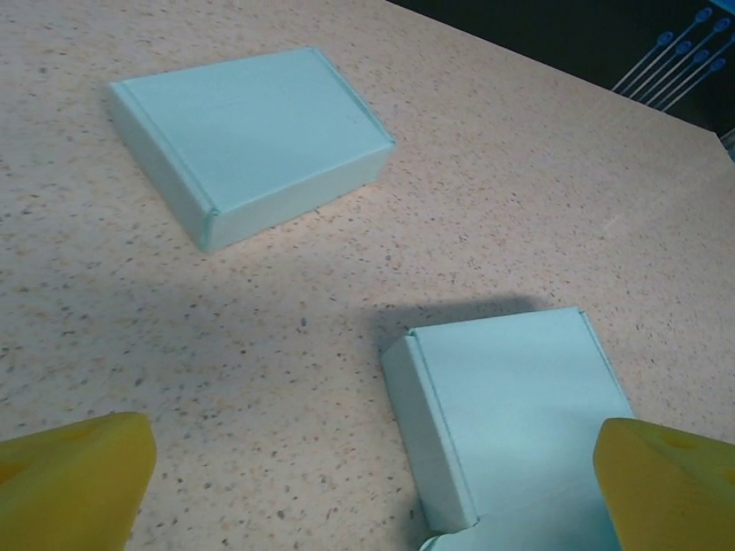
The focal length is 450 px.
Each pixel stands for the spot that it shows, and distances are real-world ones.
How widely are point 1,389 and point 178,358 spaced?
0.245ft

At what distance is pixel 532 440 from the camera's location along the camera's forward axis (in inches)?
9.85

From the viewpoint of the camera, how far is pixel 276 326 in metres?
0.267

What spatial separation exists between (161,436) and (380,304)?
152 mm

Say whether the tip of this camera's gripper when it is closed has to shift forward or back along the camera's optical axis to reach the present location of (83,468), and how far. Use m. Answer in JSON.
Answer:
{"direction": "back", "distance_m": 0.020}

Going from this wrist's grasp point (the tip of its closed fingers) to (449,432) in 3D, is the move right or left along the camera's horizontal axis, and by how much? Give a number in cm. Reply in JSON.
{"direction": "right", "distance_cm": 4.2}

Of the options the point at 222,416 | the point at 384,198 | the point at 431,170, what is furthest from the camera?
the point at 431,170

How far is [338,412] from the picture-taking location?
0.257 m

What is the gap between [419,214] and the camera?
14.22 inches

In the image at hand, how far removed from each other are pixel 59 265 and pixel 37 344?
0.144 ft

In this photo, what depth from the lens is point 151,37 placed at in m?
0.336

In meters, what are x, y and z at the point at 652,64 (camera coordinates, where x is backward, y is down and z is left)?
(-0.610, -0.290, -0.394)

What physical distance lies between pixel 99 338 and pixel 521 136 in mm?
439

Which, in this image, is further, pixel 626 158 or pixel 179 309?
pixel 626 158

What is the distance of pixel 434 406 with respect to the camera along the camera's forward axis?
23.8cm

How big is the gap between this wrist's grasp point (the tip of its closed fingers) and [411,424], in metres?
0.170

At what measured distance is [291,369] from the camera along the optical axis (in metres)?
0.258

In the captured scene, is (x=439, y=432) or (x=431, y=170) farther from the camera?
(x=431, y=170)

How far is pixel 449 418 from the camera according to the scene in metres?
0.237

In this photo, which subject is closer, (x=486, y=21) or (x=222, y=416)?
(x=222, y=416)

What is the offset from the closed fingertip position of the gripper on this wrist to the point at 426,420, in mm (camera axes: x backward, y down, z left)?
(-147, 44, -31)

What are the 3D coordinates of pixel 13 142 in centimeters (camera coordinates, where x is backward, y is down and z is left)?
(-25.5, -7.6, 20.4)

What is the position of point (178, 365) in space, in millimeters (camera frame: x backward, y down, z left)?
(-234, 48, 99)

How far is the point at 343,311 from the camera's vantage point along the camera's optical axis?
0.290 meters

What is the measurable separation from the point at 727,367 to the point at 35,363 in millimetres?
558

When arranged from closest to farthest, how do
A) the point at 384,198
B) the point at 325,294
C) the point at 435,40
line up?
the point at 325,294, the point at 384,198, the point at 435,40

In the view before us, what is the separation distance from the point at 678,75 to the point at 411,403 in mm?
665
